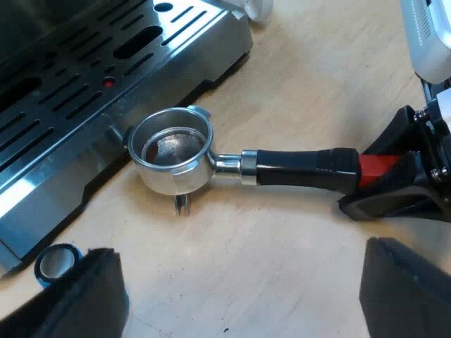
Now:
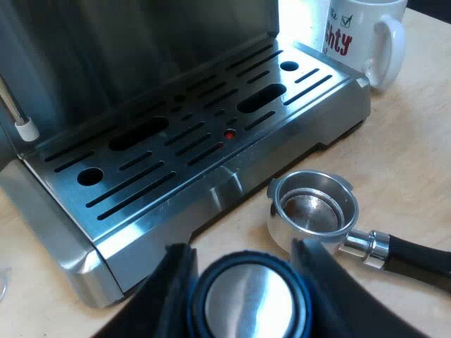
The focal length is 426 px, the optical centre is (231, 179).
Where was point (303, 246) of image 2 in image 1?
on the gripper
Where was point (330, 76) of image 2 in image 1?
[205, 11]
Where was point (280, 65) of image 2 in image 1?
[154, 8]
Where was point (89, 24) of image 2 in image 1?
out of view
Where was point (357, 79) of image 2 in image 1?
[232, 12]
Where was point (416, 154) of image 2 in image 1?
[301, 78]
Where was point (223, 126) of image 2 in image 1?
[101, 75]
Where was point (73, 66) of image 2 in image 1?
out of view
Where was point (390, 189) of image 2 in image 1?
[279, 114]
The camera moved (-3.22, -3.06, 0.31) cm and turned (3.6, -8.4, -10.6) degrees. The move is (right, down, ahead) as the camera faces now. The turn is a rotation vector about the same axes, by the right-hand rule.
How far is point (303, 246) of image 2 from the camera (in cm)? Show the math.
Same point in image 1: it moves with the camera, so can't triangulate
Estimated depth ~ 10.9 cm
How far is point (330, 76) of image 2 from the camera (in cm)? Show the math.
Same point in image 1: (205, 11)
Lens distortion: small
With the camera's turn undone = (205, 11) rotated by (-3.6, 8.4, 10.6) degrees = (296, 44)
Shift in x = 296 - 330 = -34 px
Pixels from centre = 296 - 231 = 65 px
Depth = (focal length * move right - pixels from centre * move ahead) / shift = (426 * (-3.22) - 65 * 0.31) / (-34) = (-1371.72 - 20.15) / (-34) = -1391.87 / (-34) = 40.9 cm
